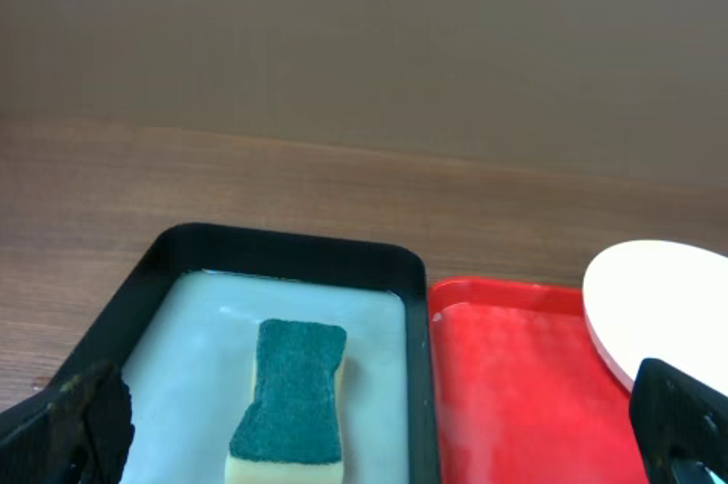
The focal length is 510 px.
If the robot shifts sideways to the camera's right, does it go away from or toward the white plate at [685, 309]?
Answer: toward
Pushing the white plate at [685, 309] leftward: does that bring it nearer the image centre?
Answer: yes
